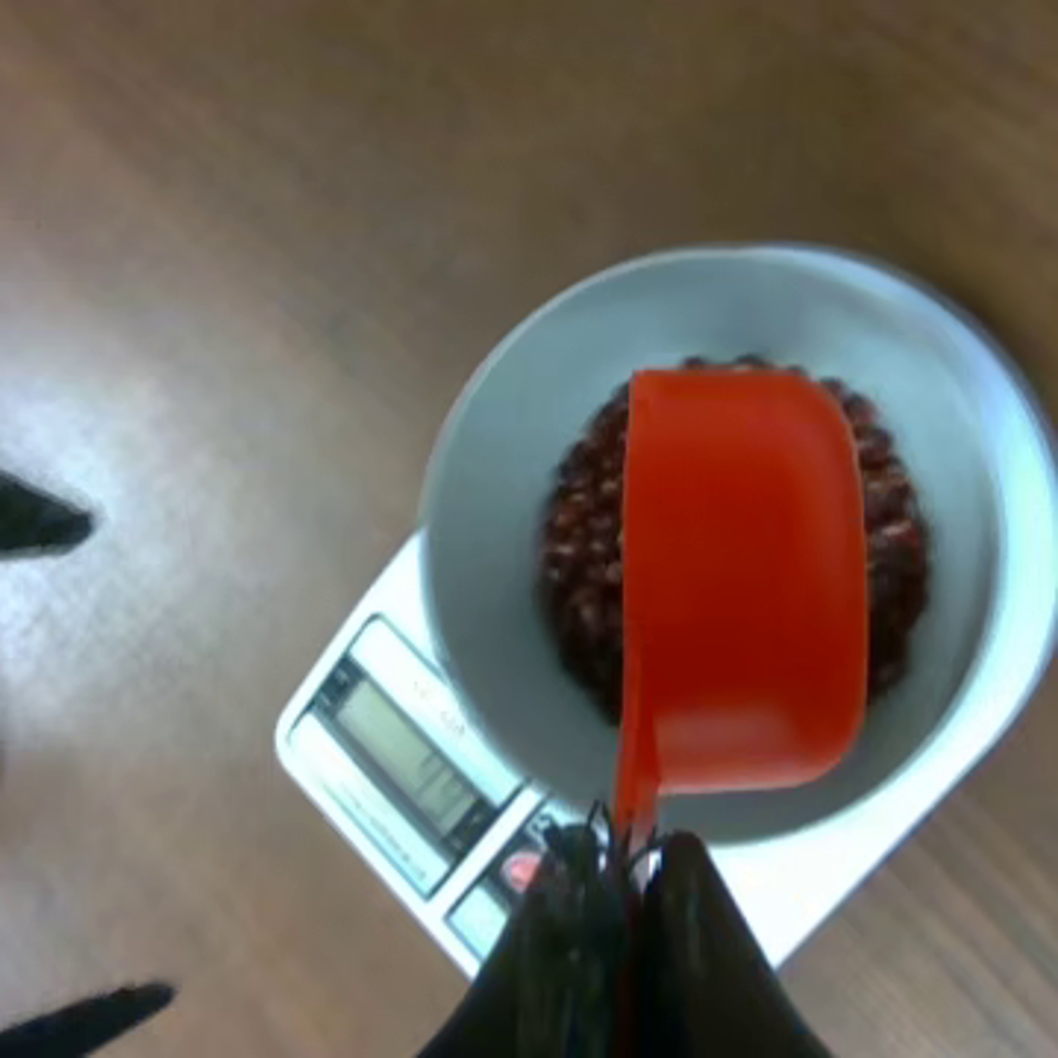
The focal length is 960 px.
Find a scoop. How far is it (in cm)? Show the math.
Position in the image: (742, 524)
Edges: (739, 789), (751, 372)
Apparent span = √((751 - 739)² + (789 - 372)²) = 417 px
True span ≈ 5.5 cm
Depth = focal length × true span / apparent span = 960 × 5.5 / 417 = 12.7 cm
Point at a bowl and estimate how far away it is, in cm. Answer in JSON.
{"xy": [715, 304], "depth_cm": 20.6}
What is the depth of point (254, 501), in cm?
32.2
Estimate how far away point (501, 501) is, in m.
0.23
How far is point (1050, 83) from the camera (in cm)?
26.0
